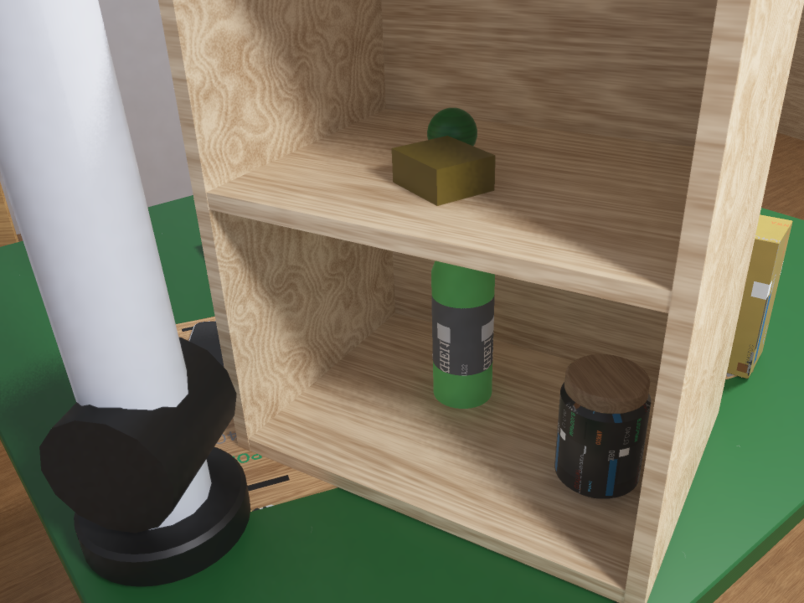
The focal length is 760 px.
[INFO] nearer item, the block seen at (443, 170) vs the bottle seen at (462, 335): the block
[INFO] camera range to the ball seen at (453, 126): 0.625 m
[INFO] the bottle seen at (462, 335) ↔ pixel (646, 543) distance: 0.257 m
